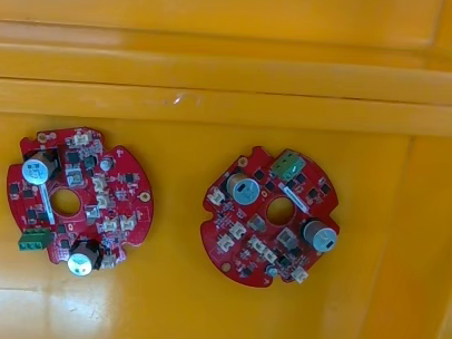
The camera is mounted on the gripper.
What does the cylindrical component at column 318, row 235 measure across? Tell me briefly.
For the cylindrical component at column 318, row 235, the width is 0.021 m.

